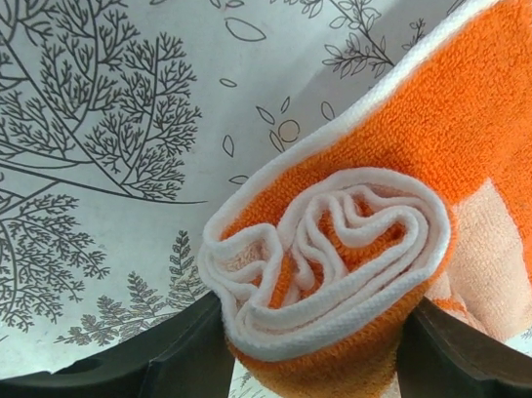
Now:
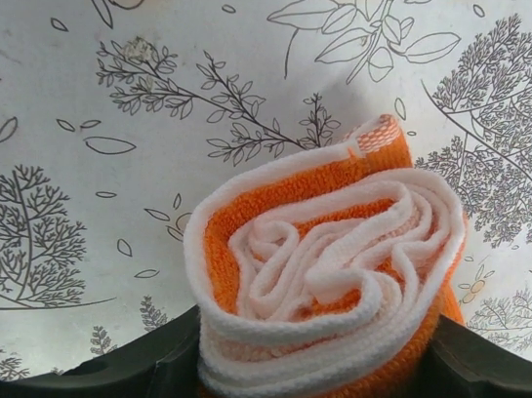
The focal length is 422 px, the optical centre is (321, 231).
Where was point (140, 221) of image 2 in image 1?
[249, 120]
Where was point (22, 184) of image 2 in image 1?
[161, 55]
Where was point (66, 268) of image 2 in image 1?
[173, 158]
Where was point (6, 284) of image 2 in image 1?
[116, 163]
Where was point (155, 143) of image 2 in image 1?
[282, 38]
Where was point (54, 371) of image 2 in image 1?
[131, 275]
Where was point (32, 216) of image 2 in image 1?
[160, 91]
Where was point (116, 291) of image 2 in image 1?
[210, 193]
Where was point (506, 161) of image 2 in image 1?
out of view
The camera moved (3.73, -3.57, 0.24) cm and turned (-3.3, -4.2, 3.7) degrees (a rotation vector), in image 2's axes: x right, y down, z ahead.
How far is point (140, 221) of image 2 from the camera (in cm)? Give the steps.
In image 1: (249, 120)
Lens distortion: small
With the camera's turn undone = (249, 120) rotated by (3.3, 4.2, -3.7) degrees = (272, 99)
Parallax in x = 272 - 140 = 132 px
Pixels from centre = 272 - 321 = -49 px
Depth = (focal length * move right - pixels from centre * move ahead) / parallax = (422 * 3.73 - (-49) * 0.24) / 132 = (1574.06 - (-11.76)) / 132 = 1585.82 / 132 = 12.0 cm
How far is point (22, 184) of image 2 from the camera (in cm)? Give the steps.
In image 1: (161, 55)
Lens distortion: small
With the camera's turn undone = (161, 55) rotated by (3.3, 4.2, -3.7) degrees = (180, 41)
Parallax in x = 180 - 22 = 158 px
Pixels from centre = 180 - 321 = -141 px
Depth = (focal length * move right - pixels from centre * move ahead) / parallax = (422 * 3.73 - (-141) * 0.24) / 158 = (1574.06 - (-33.84)) / 158 = 1607.9 / 158 = 10.2 cm
